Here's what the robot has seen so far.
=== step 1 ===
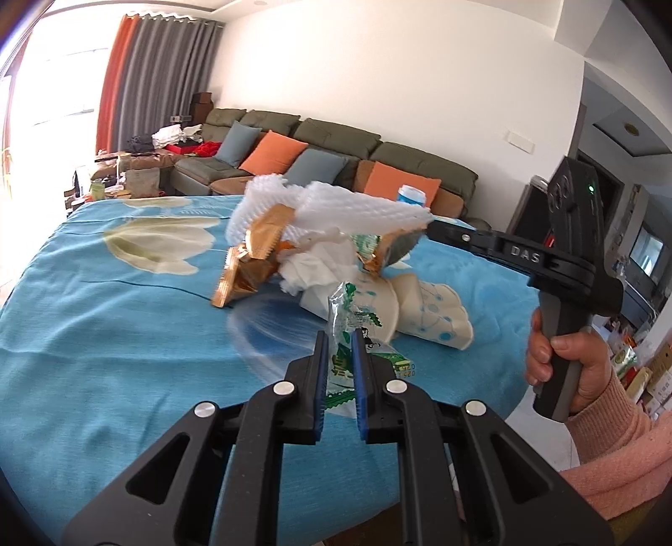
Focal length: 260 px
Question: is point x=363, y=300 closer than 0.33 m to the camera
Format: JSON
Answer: {"answer": true}

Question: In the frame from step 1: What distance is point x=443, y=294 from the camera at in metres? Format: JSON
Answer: {"answer_m": 0.252}

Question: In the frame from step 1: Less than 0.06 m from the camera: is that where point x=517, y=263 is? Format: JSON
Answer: {"answer": false}

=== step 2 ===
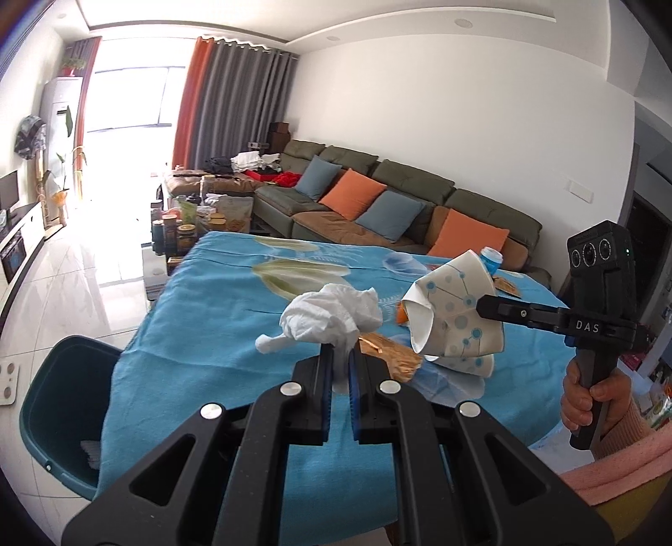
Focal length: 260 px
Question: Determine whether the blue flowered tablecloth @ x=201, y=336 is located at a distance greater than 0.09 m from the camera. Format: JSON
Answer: {"answer": true}

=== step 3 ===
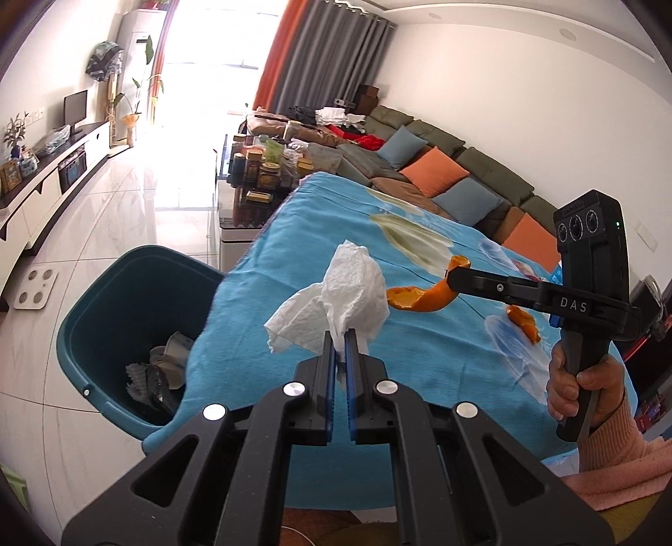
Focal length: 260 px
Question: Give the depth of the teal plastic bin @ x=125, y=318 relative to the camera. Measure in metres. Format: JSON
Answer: {"answer_m": 0.236}

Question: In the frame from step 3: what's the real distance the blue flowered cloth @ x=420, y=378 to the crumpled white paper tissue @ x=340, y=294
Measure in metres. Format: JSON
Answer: {"answer_m": 0.117}

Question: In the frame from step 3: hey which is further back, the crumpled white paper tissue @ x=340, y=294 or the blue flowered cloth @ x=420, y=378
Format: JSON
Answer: {"answer": "blue flowered cloth"}

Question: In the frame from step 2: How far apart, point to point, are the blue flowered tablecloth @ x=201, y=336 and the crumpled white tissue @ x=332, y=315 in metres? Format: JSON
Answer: {"answer_m": 0.190}

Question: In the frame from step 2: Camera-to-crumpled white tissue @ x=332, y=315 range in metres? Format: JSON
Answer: {"answer_m": 0.111}

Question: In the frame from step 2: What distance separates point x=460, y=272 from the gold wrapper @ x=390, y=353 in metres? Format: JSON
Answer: {"answer_m": 0.109}

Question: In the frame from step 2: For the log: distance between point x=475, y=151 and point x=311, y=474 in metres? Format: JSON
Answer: {"answer_m": 2.100}

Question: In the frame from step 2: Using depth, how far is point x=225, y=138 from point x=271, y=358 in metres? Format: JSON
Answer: {"answer_m": 3.708}

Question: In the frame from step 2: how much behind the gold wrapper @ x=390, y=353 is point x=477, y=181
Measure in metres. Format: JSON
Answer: {"answer_m": 1.405}

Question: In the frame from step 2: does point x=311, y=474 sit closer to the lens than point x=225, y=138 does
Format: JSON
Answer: {"answer": true}

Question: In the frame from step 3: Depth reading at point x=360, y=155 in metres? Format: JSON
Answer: {"answer_m": 2.019}

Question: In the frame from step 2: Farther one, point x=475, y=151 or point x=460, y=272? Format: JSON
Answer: {"answer": "point x=475, y=151"}

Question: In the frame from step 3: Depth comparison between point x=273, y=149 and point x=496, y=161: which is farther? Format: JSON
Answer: {"answer": "point x=496, y=161"}

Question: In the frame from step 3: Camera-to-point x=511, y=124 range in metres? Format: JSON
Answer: {"answer_m": 1.527}

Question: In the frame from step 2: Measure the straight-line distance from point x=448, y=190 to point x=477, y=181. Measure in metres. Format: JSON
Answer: {"answer_m": 0.254}

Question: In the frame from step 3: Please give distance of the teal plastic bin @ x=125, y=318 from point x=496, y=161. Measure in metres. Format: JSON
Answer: {"answer_m": 2.228}

